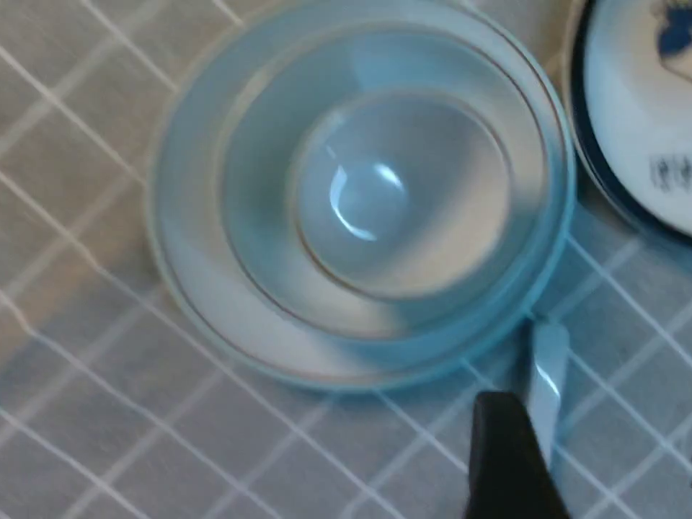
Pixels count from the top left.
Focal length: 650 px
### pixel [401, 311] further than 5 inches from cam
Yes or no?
Yes

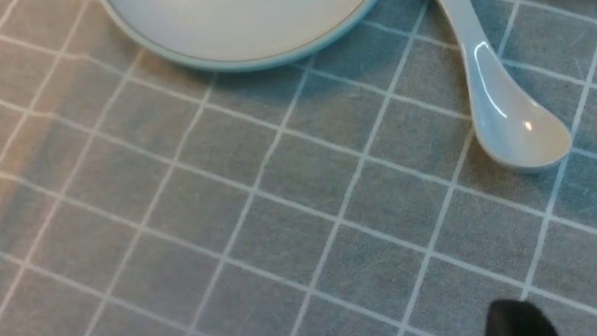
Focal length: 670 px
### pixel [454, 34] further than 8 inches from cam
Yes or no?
Yes

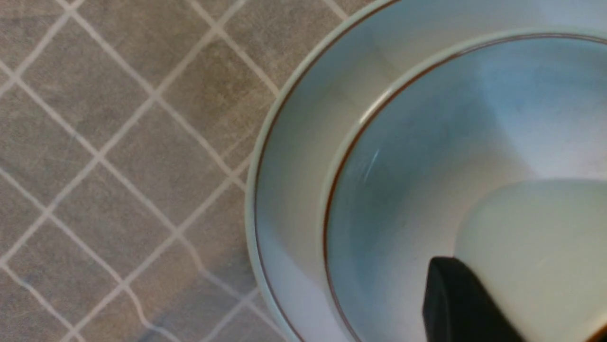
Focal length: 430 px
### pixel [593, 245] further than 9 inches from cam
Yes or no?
No

